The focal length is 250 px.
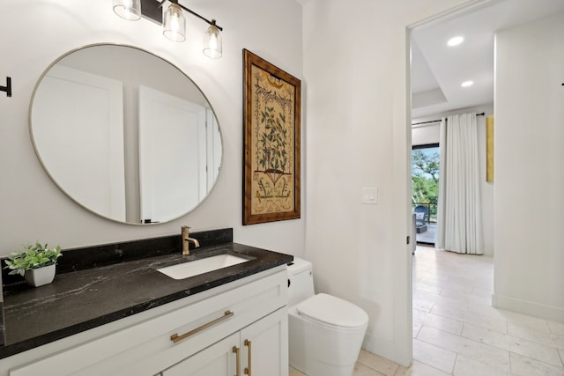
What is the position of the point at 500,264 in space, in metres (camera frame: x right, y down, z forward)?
(2.26, 0.79, 2.62)

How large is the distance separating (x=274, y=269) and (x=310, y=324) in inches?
24.1

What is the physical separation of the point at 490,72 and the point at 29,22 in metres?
4.78

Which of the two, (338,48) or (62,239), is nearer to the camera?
(62,239)

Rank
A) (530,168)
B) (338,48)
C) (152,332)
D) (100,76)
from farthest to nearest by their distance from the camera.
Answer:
(530,168)
(338,48)
(100,76)
(152,332)

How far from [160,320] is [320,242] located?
63.3 inches

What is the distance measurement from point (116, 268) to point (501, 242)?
336cm

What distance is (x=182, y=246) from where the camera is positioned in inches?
55.5

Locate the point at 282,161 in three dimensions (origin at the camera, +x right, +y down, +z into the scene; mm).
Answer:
(4, -219, 2102)

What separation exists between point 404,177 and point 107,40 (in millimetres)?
1869

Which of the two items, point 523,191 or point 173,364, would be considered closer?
point 173,364

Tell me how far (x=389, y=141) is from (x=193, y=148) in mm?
1350

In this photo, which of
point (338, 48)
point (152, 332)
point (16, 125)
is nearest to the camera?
point (152, 332)

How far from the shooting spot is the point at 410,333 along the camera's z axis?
1.78 meters

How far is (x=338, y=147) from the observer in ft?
6.93

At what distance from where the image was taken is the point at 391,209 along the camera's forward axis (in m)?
1.82

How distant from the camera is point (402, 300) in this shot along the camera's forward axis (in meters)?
1.76

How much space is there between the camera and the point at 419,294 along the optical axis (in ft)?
9.80

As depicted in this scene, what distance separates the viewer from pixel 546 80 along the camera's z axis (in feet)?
7.88

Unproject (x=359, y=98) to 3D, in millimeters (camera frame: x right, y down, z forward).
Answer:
(601, -700, 1979)

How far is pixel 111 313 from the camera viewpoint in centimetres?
71

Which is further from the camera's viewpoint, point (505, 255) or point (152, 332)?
point (505, 255)

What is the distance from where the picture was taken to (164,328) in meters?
0.83
